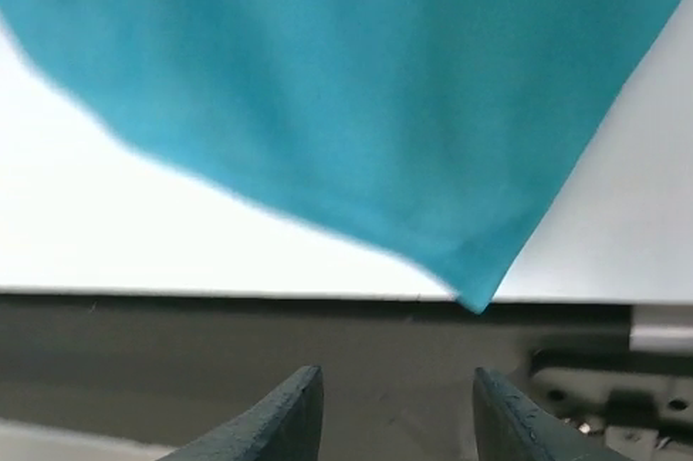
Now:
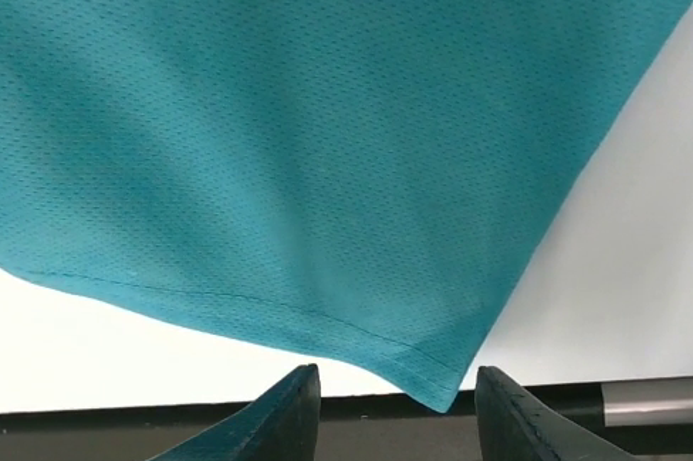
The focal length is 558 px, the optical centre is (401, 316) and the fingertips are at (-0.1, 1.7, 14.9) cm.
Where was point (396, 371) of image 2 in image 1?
[442, 269]
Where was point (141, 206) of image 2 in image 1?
[239, 82]
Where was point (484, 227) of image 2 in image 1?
[534, 131]
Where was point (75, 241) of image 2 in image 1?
[181, 110]
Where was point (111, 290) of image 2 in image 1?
[204, 161]
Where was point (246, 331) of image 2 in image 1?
[316, 217]
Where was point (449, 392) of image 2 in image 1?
[486, 294]
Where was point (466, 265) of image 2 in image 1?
[516, 167]
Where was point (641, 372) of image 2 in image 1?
[673, 293]
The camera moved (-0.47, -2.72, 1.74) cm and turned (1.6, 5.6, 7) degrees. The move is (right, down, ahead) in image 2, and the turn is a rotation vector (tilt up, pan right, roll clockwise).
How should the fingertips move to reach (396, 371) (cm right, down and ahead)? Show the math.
Same point in image 1: (442, 269)
Lens distortion: small
Without the rotation = (442, 269) rotated by (-1.6, -5.6, -7) degrees = (382, 283)
Parallax in y = 283 - 371 = -88 px
Pixels from centre = 283 - 316 = -33 px
Depth = (focal length · move down - pixels from centre · move ahead) / parallax = (558 · (-2.72) - (-33) · 1.74) / (-88) = (-1517.76 - (-57.42)) / (-88) = -1460.34 / (-88) = 16.6 cm
Right of the camera = (x - centre x) · depth / focal length = (396 - 401) · 16.6 / 558 = -0.1 cm
Down from the camera = (y - centre y) · depth / focal length = (371 - 316) · 16.6 / 558 = 1.6 cm
Offset = (right, down, depth) - fingertips = (-0.1, 1.6, 16.6) - (-0.1, 1.7, 14.9) = (0.0, -0.1, 1.7) cm
Between the fingers? maybe
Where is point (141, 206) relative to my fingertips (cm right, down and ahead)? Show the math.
Same point in image 1: (239, 82)
Lens distortion: small
Without the rotation = (239, 82) rotated by (-1.6, -5.6, -7) degrees = (153, 117)
Parallax in y = 117 - 206 = -89 px
Pixels from centre = 117 - 316 = -199 px
Depth = (focal length · move down - pixels from centre · move ahead) / parallax = (558 · (-2.72) - (-199) · 1.74) / (-89) = (-1517.76 - (-346.26)) / (-89) = -1171.5 / (-89) = 13.2 cm
Right of the camera = (x - centre x) · depth / focal length = (141 - 401) · 13.2 / 558 = -6.2 cm
Down from the camera = (y - centre y) · depth / focal length = (206 - 316) · 13.2 / 558 = -2.6 cm
Offset = (right, down, depth) - fingertips = (-6.2, -2.6, 13.2) - (-0.1, 1.7, 14.9) = (-6.1, -4.3, -1.7) cm
Between the fingers? no
